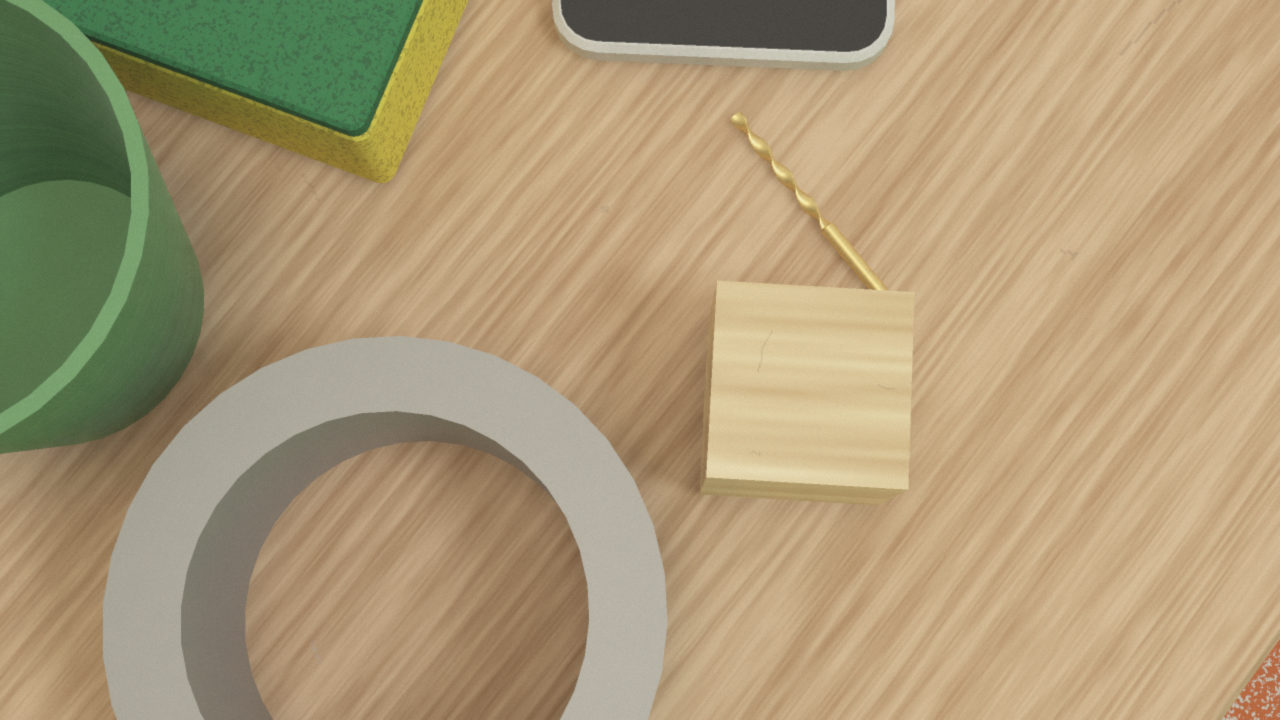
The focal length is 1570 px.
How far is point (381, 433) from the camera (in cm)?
32.6
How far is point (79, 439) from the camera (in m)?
0.326
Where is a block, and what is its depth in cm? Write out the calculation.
Position in the image: (807, 393)
Opposite edges: (705, 387), (910, 399)
Apparent span = √((910 − 705)² + (399 − 387)²) = 205 px
Physical span ≈ 4.0 cm
Distance = focal length × physical span ÷ apparent span = 1570 × 4.0 ÷ 205 = 30.6 cm
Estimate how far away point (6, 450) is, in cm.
29.2
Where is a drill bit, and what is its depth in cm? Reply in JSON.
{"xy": [811, 208], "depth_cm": 35.1}
